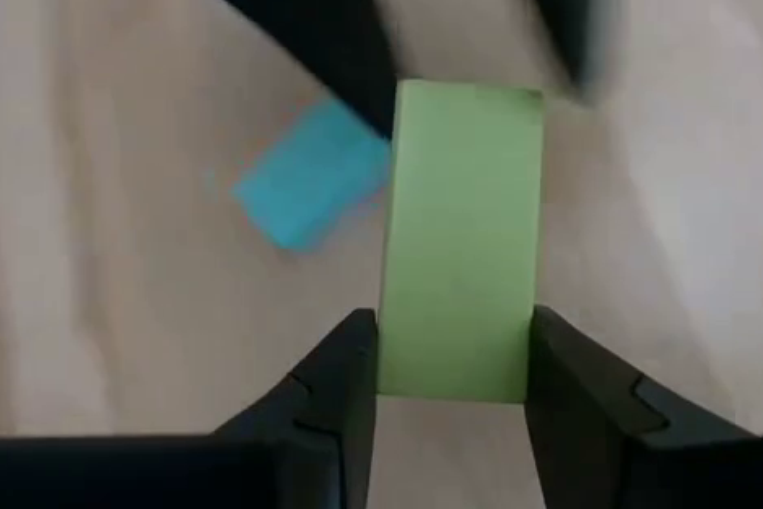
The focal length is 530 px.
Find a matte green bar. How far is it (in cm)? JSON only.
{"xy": [456, 308], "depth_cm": 10.0}
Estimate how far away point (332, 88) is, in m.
0.123
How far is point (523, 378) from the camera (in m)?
0.098
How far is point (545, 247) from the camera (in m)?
0.157
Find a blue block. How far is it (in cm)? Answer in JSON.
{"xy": [322, 169], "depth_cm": 16.5}
